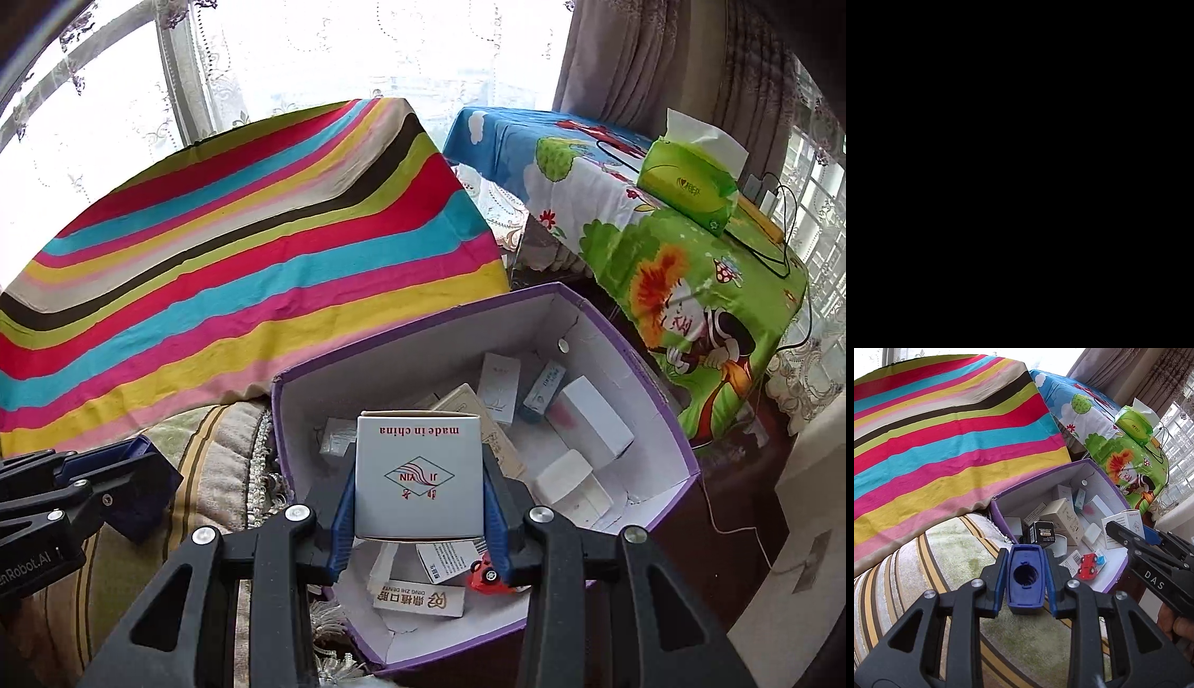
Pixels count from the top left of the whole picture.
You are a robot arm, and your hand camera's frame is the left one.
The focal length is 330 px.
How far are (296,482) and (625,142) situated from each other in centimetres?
79.3

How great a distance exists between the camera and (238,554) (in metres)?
0.062

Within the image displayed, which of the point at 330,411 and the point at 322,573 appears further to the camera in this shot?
the point at 330,411

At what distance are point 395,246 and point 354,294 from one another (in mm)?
87

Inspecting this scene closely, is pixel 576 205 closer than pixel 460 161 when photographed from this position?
Yes

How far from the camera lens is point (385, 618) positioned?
22.1 centimetres

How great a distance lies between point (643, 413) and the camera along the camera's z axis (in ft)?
0.789

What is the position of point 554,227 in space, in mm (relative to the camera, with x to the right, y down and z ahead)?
(201, -201, 418)

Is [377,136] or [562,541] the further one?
[377,136]

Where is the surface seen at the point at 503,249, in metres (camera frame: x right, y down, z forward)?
(0.299, -0.404, 1.059)

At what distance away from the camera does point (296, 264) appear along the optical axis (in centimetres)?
33.9

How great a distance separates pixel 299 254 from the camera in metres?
0.352

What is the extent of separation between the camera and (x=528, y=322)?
32.9cm

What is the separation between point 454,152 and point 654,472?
2.139 ft

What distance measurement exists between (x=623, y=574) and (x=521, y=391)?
0.305m

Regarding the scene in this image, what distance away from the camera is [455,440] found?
9.6 cm

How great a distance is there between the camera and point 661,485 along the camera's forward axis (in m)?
0.224
